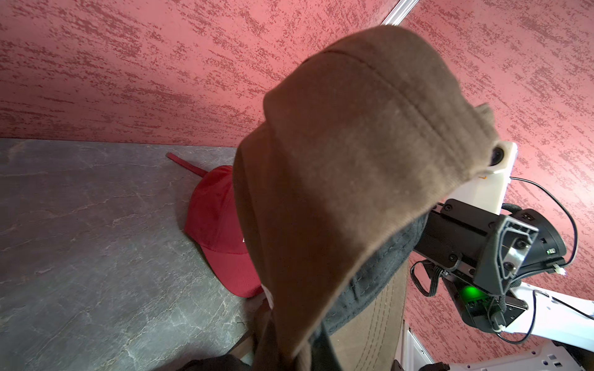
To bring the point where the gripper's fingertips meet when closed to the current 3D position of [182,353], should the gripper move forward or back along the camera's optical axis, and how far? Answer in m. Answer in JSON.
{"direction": "forward", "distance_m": 0.193}

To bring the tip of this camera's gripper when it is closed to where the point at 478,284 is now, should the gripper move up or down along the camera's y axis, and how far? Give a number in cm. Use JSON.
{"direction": "down", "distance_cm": 3.5}

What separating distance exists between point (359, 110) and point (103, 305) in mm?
371

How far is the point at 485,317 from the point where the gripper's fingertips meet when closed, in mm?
302

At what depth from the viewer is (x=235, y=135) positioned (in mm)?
650

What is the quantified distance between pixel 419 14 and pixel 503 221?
29.83 inches

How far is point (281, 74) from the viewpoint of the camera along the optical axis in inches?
22.31

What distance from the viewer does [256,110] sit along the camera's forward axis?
0.619 metres

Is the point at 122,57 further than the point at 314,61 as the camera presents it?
Yes

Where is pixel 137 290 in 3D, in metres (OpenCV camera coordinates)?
(-0.224, 0.142, 0.297)

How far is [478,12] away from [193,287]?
971mm

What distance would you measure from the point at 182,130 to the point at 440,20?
815 millimetres

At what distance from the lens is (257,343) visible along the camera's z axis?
35.2cm

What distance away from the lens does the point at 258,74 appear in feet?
1.684

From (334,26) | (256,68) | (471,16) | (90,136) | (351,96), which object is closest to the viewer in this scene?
(351,96)

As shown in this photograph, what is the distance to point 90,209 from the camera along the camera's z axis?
317 mm

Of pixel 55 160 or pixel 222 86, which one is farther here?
pixel 222 86

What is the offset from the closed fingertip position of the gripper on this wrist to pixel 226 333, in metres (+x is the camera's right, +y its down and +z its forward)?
(-0.111, 0.178, 0.246)

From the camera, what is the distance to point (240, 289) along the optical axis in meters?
0.395

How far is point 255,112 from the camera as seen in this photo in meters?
0.626

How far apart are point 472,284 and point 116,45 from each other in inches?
20.66

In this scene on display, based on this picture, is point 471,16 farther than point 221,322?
Yes

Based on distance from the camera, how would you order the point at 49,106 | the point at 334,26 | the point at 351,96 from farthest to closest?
the point at 334,26
the point at 49,106
the point at 351,96

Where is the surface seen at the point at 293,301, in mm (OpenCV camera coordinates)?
(-1, 37, 70)

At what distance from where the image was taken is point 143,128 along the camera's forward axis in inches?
17.35

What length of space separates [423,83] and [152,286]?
1.293ft

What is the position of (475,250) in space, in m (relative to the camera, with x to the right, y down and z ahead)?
(0.165, 0.056, 0.189)
